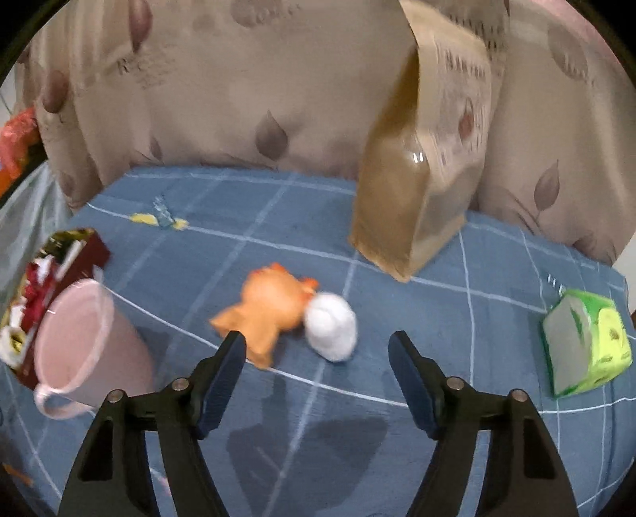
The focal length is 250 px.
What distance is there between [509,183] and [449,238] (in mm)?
155

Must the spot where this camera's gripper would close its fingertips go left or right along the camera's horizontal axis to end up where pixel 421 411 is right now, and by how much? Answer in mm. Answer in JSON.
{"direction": "right", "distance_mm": 35}

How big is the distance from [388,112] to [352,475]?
0.251m

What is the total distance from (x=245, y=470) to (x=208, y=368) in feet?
0.369

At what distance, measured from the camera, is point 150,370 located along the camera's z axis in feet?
0.524

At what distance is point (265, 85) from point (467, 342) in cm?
40.1

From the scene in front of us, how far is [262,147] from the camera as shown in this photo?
356 millimetres

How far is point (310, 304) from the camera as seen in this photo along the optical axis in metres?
0.169

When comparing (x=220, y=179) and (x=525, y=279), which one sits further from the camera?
(x=220, y=179)

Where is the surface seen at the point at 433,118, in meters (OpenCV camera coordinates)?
(0.081, -0.105, 0.131)

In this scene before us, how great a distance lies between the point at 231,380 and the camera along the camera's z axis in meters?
0.087

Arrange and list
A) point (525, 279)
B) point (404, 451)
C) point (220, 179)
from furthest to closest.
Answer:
point (220, 179) > point (525, 279) > point (404, 451)

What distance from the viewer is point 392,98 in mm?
129

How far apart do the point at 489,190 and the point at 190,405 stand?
1.334ft

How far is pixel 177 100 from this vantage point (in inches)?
11.85

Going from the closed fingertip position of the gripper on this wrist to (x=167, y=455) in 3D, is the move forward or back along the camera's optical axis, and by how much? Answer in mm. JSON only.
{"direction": "back", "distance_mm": 89}

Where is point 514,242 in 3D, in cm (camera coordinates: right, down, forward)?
(28.4, -4.0, 26.7)

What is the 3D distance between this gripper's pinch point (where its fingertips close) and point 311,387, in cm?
6.3

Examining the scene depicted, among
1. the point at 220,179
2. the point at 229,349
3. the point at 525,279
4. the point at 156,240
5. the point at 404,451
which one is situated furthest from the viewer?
the point at 220,179

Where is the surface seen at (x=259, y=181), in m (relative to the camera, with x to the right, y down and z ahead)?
(-0.089, -0.138, 0.356)

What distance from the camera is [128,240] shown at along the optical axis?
0.922ft

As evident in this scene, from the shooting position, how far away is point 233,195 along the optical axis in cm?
33.3

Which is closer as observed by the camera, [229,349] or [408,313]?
[229,349]

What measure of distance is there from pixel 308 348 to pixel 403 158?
163 millimetres

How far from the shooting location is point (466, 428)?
0.048 meters

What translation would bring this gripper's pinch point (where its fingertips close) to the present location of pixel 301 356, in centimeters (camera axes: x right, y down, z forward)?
(-1.3, 3.1, 5.4)

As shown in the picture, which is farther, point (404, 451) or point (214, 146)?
point (214, 146)
